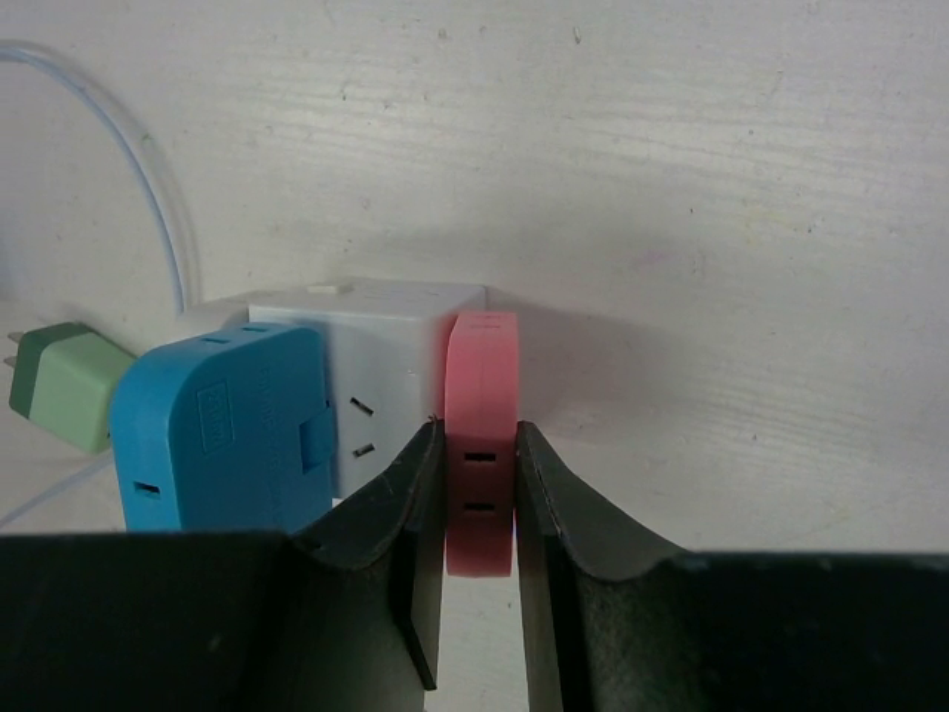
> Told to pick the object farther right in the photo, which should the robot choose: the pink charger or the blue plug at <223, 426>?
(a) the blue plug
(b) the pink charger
b
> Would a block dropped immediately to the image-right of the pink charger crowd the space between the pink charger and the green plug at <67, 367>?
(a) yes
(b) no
b
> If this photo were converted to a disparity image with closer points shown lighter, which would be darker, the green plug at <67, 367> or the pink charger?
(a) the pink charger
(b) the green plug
b
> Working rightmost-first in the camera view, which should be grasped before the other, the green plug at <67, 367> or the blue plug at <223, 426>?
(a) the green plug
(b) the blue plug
b
